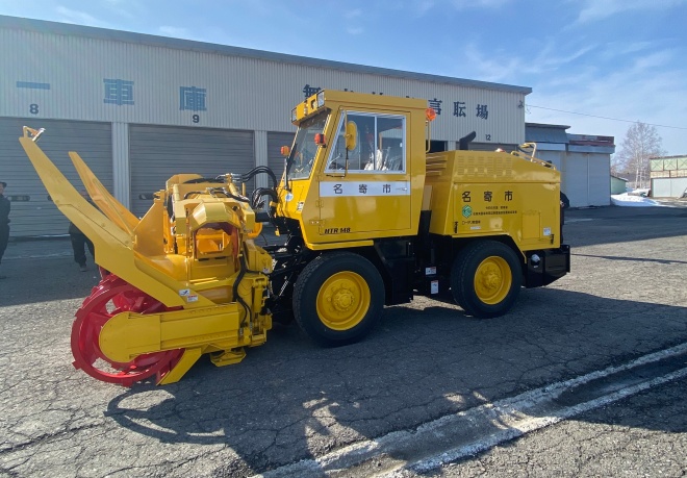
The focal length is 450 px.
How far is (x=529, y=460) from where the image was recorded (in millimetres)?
2928

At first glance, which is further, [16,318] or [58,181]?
[16,318]

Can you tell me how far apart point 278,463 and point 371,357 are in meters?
1.86

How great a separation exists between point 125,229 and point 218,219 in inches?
64.9

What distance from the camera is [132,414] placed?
3504 mm

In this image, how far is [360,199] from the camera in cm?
495

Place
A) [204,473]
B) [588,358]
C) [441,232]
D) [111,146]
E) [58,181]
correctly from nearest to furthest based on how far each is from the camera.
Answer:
[204,473], [58,181], [588,358], [441,232], [111,146]

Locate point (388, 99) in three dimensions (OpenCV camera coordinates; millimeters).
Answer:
(501, -1542, 5023)

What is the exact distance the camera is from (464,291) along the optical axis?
562 centimetres

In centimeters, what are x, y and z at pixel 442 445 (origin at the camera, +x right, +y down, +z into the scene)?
(68, 141, 311)

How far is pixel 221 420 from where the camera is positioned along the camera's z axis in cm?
341

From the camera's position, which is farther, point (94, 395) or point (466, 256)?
point (466, 256)

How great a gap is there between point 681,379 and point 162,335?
4582mm

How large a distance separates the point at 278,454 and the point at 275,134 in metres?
15.4

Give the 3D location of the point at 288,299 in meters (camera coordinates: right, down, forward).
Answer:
(-0.61, 0.67, 5.04)

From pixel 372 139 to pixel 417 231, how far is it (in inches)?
49.0

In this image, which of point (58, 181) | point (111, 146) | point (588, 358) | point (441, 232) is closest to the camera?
point (58, 181)

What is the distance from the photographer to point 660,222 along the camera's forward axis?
1944 centimetres

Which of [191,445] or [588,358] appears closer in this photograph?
[191,445]

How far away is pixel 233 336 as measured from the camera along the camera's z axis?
14.0 ft

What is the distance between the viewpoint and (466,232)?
18.5 feet

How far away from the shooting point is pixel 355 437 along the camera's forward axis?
3184mm

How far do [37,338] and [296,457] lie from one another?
3.88 m
